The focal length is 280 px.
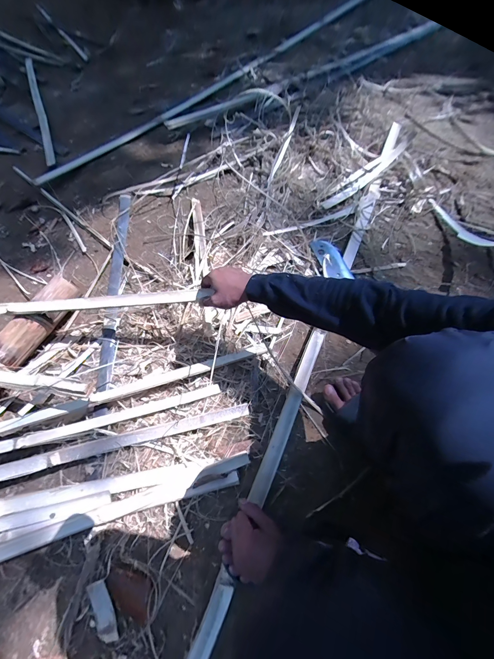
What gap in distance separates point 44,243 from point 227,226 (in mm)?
577

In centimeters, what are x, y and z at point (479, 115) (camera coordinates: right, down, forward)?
(96.0, -88.3, 113.5)

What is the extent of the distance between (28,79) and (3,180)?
75.5 centimetres

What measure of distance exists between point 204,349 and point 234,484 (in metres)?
0.305

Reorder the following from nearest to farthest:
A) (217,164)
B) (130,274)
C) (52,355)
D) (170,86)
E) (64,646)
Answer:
(64,646) → (52,355) → (130,274) → (217,164) → (170,86)

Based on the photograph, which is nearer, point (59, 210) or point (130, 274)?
point (130, 274)

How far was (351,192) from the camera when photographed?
909 mm

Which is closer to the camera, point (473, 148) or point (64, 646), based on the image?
point (64, 646)

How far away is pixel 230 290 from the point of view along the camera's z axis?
49.4 centimetres

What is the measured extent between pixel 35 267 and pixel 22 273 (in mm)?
37

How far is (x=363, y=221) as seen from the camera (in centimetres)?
85.2

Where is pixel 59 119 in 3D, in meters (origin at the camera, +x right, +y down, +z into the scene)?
(-0.789, -0.885, 1.158)

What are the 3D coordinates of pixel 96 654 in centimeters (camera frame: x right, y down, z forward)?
(-25.7, 55.4, 47.0)

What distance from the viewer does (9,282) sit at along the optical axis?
0.774m

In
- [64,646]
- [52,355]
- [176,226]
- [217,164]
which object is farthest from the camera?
[217,164]

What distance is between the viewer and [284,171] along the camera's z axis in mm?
951

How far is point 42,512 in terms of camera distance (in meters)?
0.505

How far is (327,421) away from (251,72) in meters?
1.584

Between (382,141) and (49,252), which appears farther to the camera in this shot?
(382,141)

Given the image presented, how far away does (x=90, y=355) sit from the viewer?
0.676m

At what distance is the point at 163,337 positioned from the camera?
27.14 inches

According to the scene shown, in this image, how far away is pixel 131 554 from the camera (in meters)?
0.507

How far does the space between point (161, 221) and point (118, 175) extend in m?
0.271
